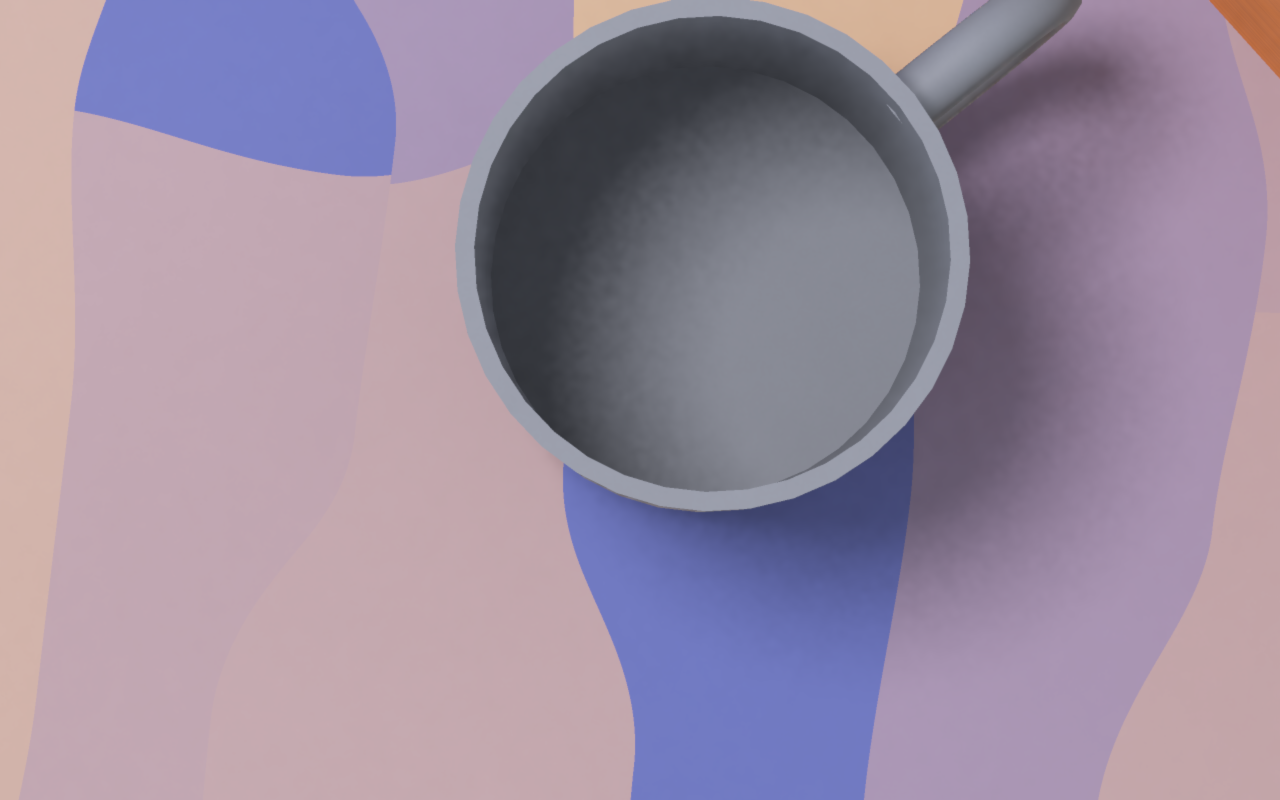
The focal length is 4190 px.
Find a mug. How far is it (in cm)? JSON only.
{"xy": [726, 244], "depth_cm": 72.8}
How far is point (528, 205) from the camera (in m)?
0.728
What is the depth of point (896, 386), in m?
0.708
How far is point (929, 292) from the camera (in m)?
0.699
